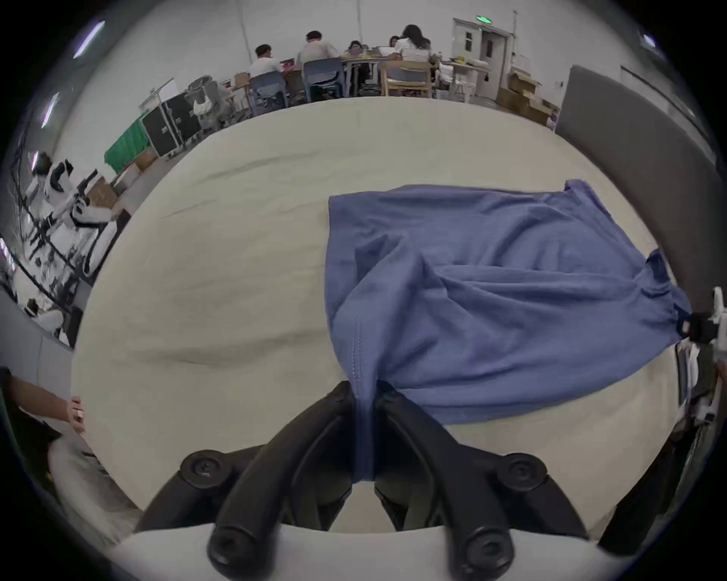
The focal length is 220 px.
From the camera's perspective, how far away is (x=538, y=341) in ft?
0.550

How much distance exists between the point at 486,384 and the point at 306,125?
0.787 m

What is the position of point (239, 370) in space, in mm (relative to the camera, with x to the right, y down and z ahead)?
(-129, 82, 191)

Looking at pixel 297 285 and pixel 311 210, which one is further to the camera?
pixel 311 210

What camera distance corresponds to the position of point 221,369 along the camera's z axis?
7.56 inches

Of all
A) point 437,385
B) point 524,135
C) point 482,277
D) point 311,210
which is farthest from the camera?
point 524,135

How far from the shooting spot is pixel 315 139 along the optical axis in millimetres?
459

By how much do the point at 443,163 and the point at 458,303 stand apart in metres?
0.315

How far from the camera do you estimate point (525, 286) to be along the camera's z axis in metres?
0.187

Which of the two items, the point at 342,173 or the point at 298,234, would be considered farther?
the point at 342,173

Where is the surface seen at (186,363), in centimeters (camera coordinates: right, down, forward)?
(-21.7, 8.8, 19.6)

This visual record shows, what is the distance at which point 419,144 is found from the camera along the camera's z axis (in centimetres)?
40.7

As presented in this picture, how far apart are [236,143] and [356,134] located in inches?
18.64

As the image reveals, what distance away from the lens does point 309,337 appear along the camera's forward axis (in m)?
0.204

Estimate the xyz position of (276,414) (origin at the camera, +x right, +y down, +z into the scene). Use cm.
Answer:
(-8.1, 11.4, 16.9)

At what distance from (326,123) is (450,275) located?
64.6cm

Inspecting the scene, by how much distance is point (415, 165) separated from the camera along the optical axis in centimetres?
35.1

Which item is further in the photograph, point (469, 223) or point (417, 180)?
point (417, 180)

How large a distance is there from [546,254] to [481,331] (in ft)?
0.536

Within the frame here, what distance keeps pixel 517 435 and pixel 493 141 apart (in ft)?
2.237

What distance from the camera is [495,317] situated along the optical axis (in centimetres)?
18.4

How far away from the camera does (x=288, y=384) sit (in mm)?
183

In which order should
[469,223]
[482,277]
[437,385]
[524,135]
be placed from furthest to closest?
1. [524,135]
2. [469,223]
3. [482,277]
4. [437,385]
